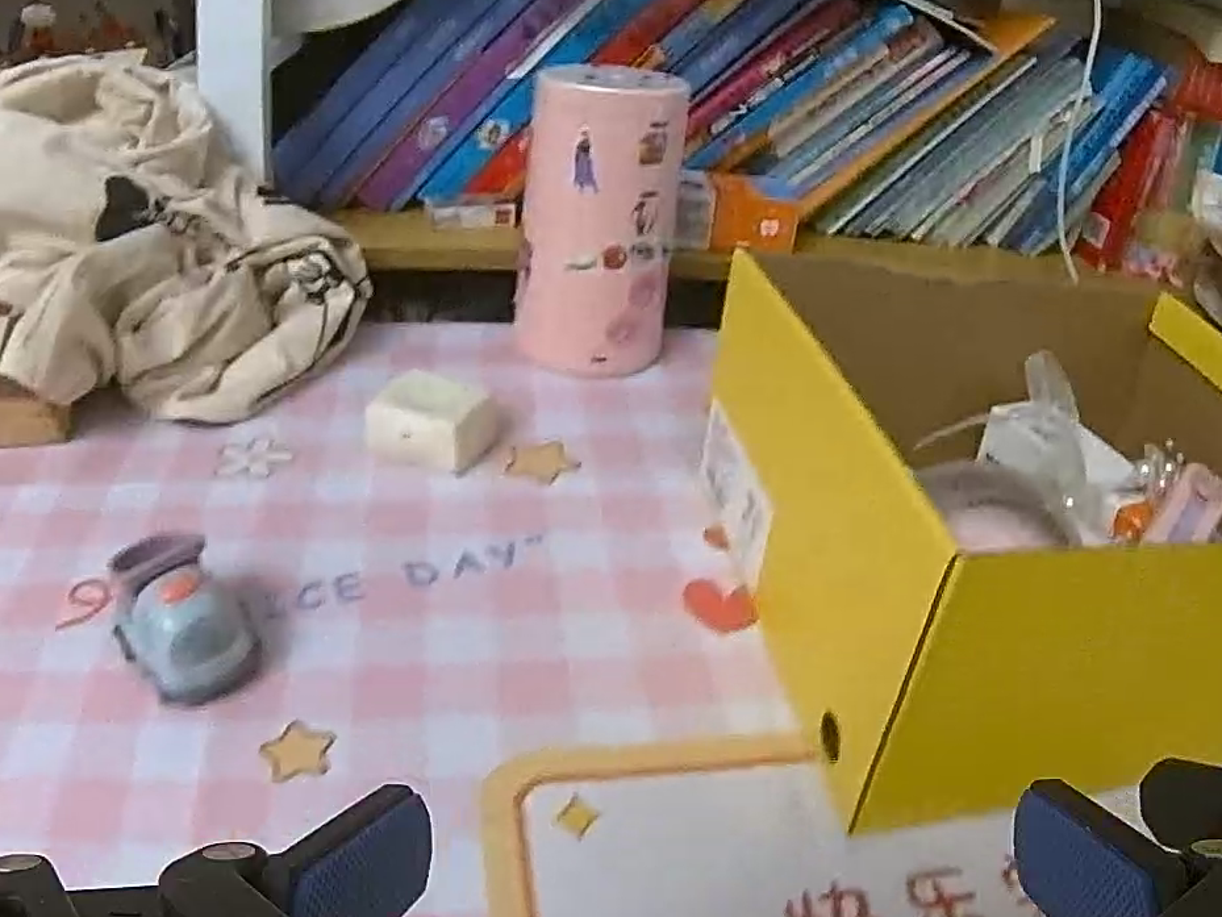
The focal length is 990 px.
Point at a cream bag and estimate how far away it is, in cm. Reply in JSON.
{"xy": [133, 242], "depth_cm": 40.2}
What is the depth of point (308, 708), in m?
0.318
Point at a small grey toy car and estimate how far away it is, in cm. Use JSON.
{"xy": [186, 624], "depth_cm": 29.3}
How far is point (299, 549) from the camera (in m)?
0.383
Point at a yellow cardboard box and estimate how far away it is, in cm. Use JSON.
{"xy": [1120, 650], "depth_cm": 28.5}
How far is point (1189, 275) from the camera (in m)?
0.739
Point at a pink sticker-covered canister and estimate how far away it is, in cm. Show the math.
Location: (603, 223)
Opposite edges: (522, 213), (677, 227)
Size in pixels = sqrt((677 - 522)**2 + (227 - 213)**2) = 156 px
True size ~ 8.2 cm
Distance from the camera = focal length * true size / size in pixels = 990 * 8.2 / 156 = 52.0 cm
